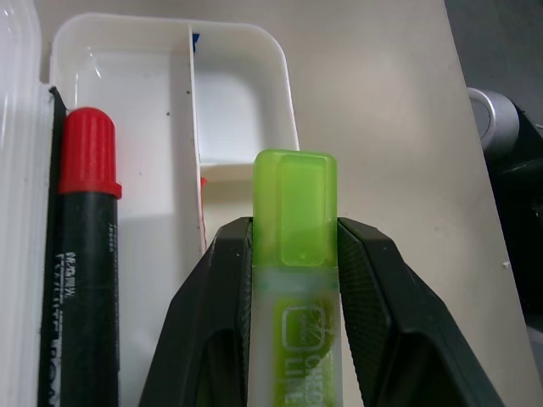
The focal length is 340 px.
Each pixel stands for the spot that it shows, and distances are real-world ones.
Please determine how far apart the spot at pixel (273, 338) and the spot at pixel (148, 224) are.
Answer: 7.4 cm.
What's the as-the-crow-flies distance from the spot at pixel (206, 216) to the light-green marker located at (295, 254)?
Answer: 7.1 cm.
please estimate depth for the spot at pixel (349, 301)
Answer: 8.2 cm.
